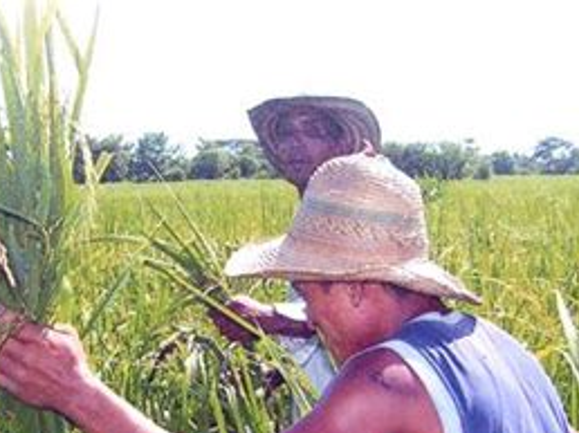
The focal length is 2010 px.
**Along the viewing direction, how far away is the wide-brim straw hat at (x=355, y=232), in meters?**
Around 2.83 m.

